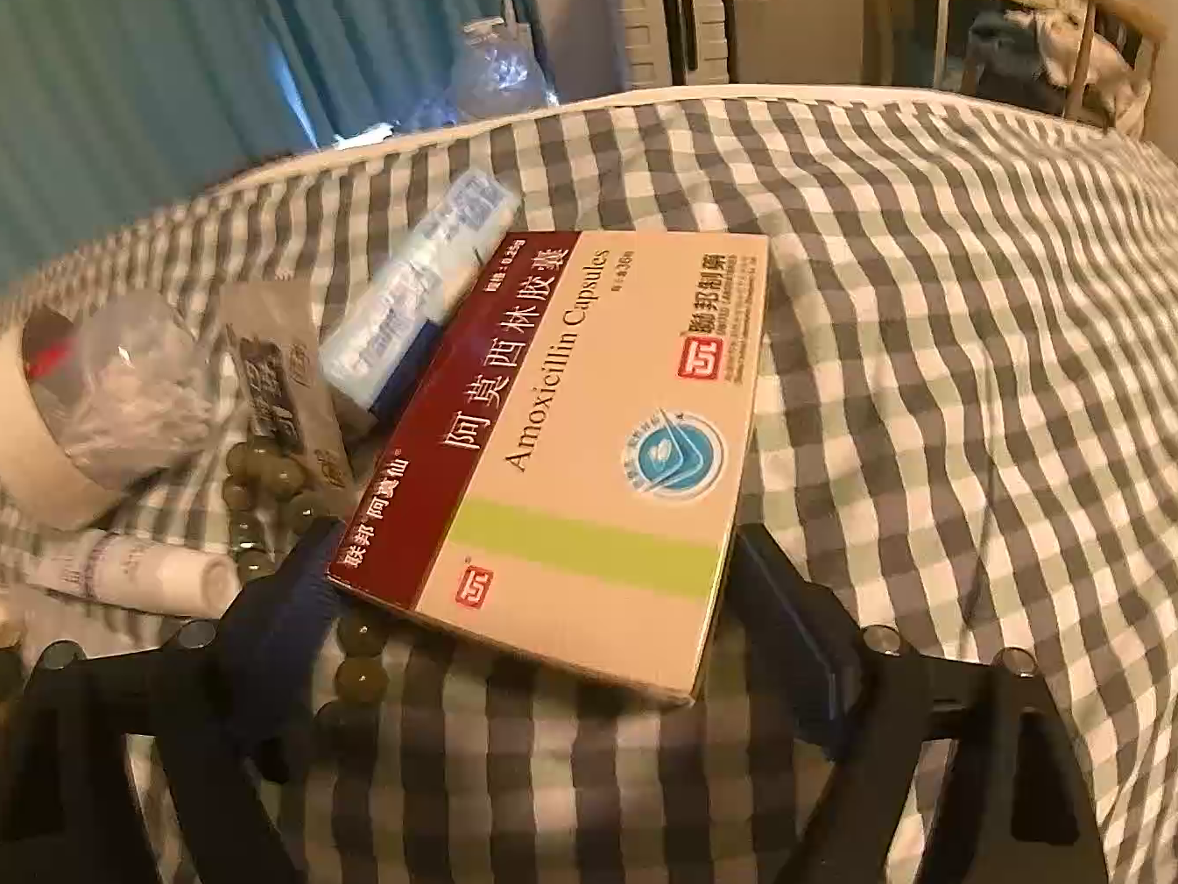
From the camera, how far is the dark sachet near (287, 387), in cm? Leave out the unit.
11.5
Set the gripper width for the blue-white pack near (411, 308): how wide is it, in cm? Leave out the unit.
1.9
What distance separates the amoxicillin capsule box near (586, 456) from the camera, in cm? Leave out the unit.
9.5
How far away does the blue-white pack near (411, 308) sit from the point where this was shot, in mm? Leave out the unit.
118
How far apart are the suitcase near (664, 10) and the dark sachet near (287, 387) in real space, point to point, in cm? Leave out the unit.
138.7
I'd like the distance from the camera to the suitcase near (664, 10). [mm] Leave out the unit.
1091
